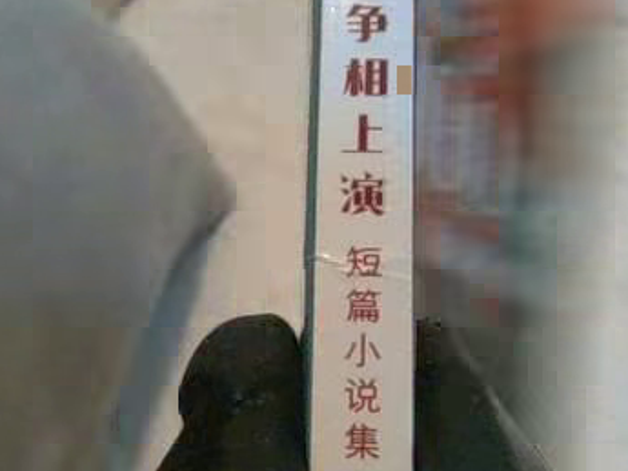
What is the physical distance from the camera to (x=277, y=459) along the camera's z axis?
68 millimetres

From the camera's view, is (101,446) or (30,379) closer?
(30,379)

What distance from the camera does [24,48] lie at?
306 millimetres

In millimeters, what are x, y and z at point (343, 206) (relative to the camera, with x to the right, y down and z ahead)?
(3, -3, 77)

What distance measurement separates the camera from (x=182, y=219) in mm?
360

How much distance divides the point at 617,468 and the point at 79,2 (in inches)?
12.39

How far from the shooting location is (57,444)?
0.837 feet

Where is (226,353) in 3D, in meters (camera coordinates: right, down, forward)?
(-0.010, 0.014, 0.085)

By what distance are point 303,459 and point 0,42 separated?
279 mm

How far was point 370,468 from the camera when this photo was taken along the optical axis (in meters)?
0.07

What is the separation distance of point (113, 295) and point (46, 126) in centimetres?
7.2

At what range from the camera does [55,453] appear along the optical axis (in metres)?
0.25

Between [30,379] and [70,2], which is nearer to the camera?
[30,379]

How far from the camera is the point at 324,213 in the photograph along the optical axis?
7.7cm

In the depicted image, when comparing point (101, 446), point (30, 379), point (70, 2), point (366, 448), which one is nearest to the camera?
point (366, 448)

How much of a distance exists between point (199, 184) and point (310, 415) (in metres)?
0.32

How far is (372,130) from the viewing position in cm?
8.0

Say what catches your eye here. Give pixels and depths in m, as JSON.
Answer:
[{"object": "book", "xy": [363, 226], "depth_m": 0.076}]
